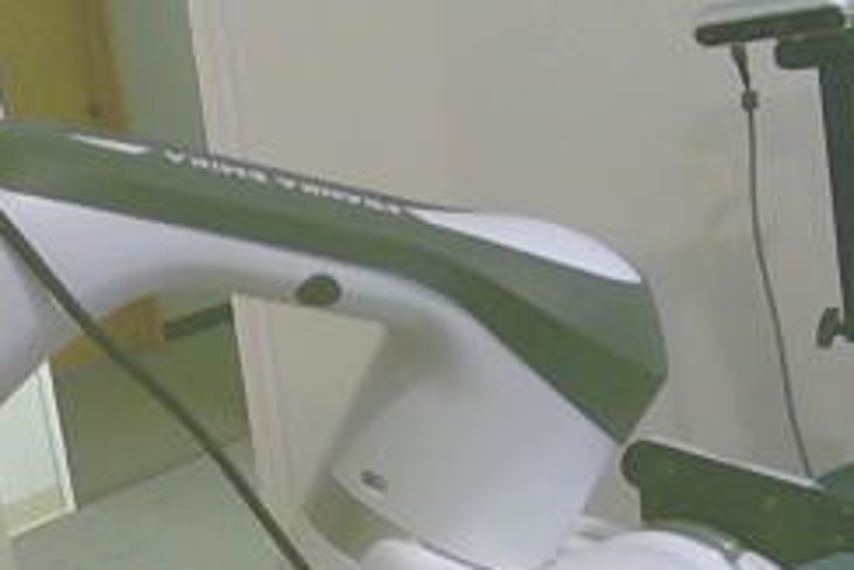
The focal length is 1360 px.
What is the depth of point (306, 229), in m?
0.425
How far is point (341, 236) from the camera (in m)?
0.430
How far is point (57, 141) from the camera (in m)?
0.407
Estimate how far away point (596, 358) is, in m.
0.452
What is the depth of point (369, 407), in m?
0.487
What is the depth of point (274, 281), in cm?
42.9
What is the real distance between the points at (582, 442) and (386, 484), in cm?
6.9
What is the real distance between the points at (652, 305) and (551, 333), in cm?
4.8
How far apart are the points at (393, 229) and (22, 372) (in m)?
0.126
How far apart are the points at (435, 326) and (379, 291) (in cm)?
2.5
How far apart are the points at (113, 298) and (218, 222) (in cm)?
4.0
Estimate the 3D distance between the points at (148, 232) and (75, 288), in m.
0.028
